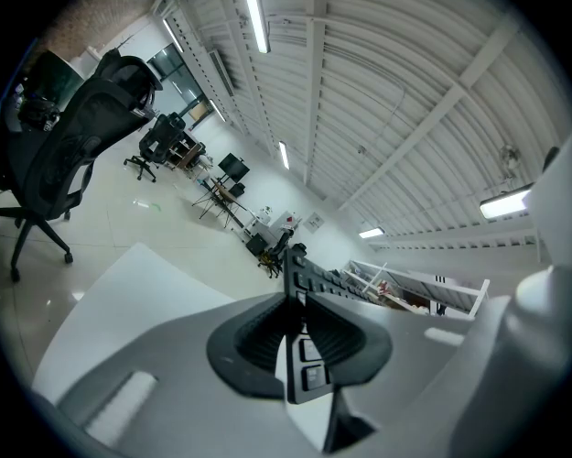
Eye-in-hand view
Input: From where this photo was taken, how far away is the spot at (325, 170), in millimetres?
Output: Depth: 3490 mm.
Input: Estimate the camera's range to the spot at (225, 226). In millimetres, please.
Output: Somewhere near 3561 mm.
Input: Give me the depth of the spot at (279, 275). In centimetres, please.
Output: Its depth is about 385.5 cm.
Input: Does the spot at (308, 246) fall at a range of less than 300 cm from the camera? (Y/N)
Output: N
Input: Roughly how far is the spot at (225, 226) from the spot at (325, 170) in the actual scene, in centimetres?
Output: roughly 307.4 cm
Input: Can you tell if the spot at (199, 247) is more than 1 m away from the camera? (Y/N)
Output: Y
